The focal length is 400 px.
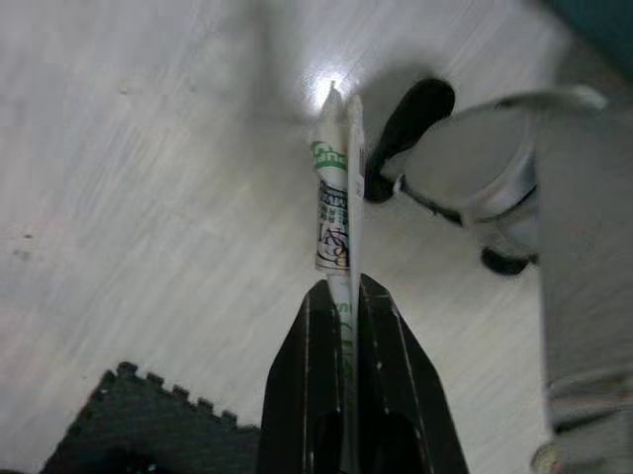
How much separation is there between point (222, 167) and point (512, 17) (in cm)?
42.4

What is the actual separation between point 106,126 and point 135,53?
0.352 feet

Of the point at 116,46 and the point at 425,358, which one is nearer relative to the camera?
the point at 425,358

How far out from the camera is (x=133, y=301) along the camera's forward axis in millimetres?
635

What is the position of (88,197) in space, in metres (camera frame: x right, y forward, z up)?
(-0.342, 0.592, 0.057)

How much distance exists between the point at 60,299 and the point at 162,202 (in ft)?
0.795

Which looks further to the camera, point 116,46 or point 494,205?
point 116,46

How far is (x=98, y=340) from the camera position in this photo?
0.664m

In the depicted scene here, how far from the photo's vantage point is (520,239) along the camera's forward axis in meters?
0.233

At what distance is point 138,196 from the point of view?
1.929 ft

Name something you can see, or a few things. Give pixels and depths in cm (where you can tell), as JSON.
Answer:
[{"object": "thin folded paper wrapper", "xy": [334, 198], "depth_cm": 10.1}, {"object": "pale wooden floor", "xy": [148, 178], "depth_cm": 57.9}, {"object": "dark mat", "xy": [138, 424]}]

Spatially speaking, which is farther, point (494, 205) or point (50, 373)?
point (50, 373)

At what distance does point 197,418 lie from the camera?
0.725 m

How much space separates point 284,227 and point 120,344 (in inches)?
13.66

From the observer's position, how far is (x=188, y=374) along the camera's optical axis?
68.7 centimetres

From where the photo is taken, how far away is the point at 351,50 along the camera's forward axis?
1.707 feet

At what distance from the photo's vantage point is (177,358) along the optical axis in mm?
674

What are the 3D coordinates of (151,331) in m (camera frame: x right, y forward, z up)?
(-0.273, 0.654, -0.155)
